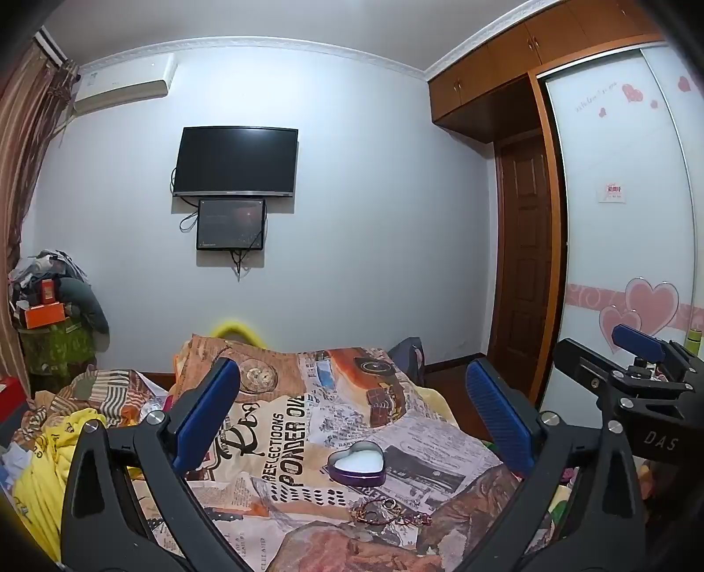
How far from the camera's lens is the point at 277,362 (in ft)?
3.08

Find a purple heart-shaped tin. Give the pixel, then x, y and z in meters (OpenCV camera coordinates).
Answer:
(357, 462), at (0.008, 0.309, 0.394)

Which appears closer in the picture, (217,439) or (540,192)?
(217,439)

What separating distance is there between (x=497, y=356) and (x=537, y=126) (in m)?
1.96

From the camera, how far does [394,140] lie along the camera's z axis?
1.74 m

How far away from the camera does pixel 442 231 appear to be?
6.419 ft

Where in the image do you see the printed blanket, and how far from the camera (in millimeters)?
[282, 423], 508 millimeters

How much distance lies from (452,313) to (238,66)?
2489 mm

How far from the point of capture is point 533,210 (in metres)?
1.70

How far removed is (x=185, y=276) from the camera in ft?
4.50

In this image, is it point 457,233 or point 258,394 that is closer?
point 258,394

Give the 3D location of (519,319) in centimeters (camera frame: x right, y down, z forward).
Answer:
(134.1, 28.9, 186.3)

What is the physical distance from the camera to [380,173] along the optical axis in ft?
5.67

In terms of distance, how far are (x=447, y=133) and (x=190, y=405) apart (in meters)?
2.39

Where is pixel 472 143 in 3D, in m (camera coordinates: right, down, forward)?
(1.064, -1.249, 2.006)

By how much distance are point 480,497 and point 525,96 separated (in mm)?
1937

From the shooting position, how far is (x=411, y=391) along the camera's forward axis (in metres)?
0.74

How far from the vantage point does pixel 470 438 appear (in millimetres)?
468

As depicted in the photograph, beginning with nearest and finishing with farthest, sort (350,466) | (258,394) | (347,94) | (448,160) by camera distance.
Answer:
(350,466) → (258,394) → (347,94) → (448,160)
